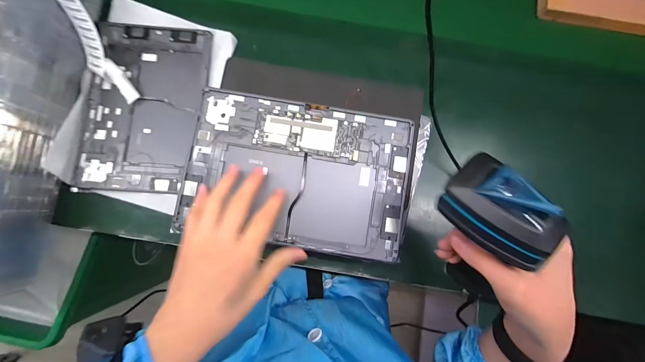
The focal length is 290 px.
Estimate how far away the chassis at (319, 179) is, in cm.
33.1
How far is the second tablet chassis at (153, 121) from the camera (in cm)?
42.6
